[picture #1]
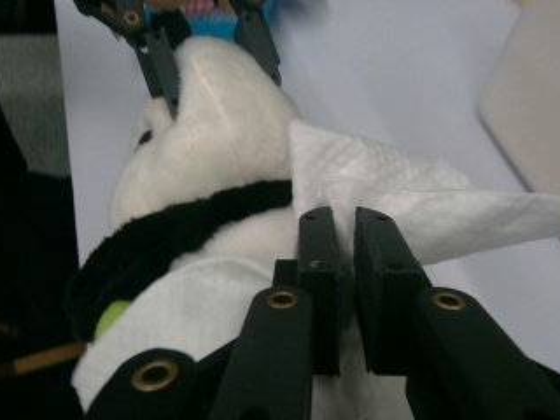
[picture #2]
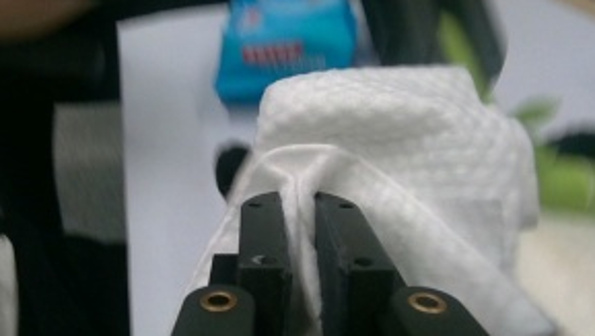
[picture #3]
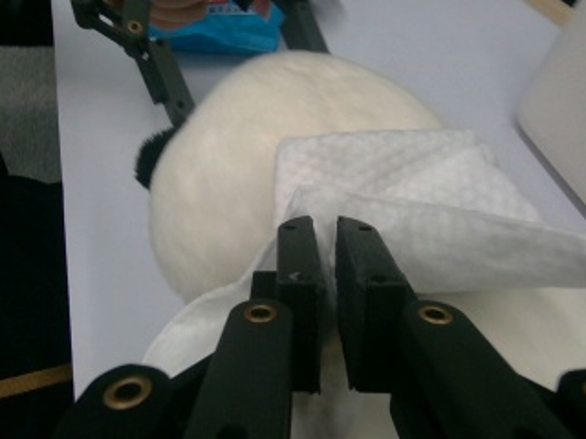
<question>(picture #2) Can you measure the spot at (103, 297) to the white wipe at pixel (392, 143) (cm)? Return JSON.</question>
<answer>{"answer_cm": 30.1}</answer>
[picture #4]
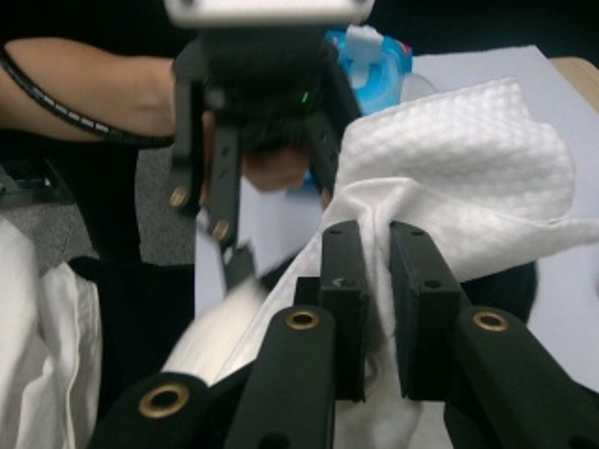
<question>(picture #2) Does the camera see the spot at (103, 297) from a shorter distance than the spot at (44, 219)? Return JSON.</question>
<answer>{"answer": true}</answer>
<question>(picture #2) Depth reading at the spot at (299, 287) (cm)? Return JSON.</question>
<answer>{"answer_cm": 9.5}</answer>
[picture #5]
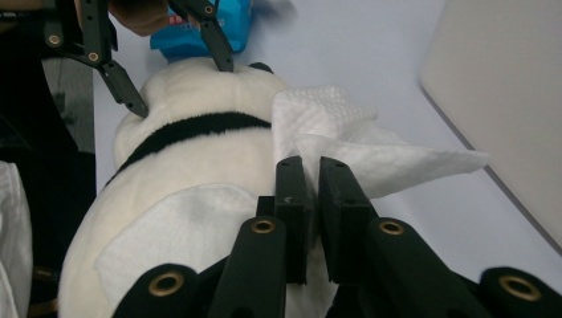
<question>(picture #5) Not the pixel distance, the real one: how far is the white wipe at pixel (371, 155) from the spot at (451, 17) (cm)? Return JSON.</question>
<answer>{"answer_cm": 21.4}</answer>
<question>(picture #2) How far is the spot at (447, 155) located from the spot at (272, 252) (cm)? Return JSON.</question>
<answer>{"answer_cm": 6.4}</answer>
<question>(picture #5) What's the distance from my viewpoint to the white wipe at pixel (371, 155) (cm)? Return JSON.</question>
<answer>{"answer_cm": 11.6}</answer>
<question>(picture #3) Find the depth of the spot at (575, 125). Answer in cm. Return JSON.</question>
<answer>{"answer_cm": 27.4}</answer>
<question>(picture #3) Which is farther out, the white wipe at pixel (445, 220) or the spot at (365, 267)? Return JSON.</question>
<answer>{"answer": "white wipe at pixel (445, 220)"}</answer>
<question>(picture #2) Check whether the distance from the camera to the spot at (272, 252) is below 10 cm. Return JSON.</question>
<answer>{"answer": true}</answer>
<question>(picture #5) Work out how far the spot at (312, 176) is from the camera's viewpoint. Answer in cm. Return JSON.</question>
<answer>{"answer_cm": 12.1}</answer>
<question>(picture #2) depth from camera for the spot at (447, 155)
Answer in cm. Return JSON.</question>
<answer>{"answer_cm": 12.2}</answer>
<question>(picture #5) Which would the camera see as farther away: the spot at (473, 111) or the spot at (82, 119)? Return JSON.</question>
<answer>{"answer": "spot at (82, 119)"}</answer>
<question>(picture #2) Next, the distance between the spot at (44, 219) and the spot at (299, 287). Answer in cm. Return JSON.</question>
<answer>{"answer_cm": 50.4}</answer>
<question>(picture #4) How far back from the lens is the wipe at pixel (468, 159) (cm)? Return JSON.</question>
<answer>{"answer_cm": 10.3}</answer>
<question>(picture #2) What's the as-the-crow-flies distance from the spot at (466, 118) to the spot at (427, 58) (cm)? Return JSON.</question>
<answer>{"answer_cm": 2.2}</answer>
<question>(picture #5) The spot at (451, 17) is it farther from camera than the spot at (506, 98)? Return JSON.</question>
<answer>{"answer": true}</answer>
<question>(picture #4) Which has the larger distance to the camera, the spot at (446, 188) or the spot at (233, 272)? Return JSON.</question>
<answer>{"answer": "spot at (233, 272)"}</answer>
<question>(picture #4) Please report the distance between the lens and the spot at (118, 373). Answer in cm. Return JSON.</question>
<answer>{"answer_cm": 38.5}</answer>
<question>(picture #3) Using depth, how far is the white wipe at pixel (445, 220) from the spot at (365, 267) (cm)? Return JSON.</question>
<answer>{"answer_cm": 3.6}</answer>
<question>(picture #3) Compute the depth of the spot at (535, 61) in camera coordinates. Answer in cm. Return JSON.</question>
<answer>{"answer_cm": 39.0}</answer>
